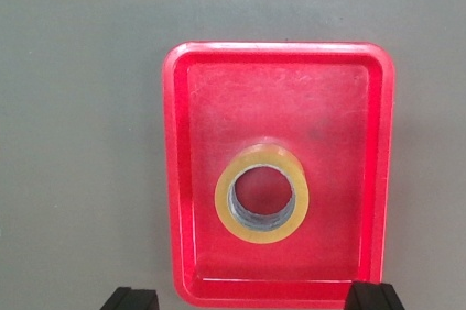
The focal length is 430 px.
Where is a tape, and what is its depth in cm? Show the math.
Location: (252, 228)
Endpoints: (262, 144), (262, 243)
Apparent span = 243 - 144 = 99 px
Physical span ~ 11.7 cm
Depth = focal length * physical span / apparent span = 430 * 11.7 / 99 = 50.8 cm
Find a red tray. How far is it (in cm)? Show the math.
Location: (314, 101)
Endpoints: (276, 306), (278, 43)
Apparent span = sqrt((278 - 276)**2 + (306 - 43)**2) = 263 px
Physical span ~ 33.2 cm
Depth = focal length * physical span / apparent span = 430 * 33.2 / 263 = 54.3 cm
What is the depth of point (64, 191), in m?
0.550
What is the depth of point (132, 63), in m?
0.512
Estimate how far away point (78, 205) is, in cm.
55.4
